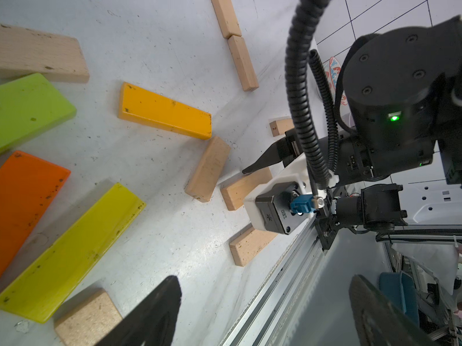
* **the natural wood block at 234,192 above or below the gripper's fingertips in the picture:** above
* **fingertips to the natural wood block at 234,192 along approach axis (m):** 0.150
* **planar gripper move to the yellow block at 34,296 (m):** 0.139 left; 0.029 down
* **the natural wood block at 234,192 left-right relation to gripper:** left
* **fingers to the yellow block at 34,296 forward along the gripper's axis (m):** 0.013
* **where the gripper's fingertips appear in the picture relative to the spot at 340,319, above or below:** above
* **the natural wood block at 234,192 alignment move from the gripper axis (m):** 0.033 left; 0.045 down
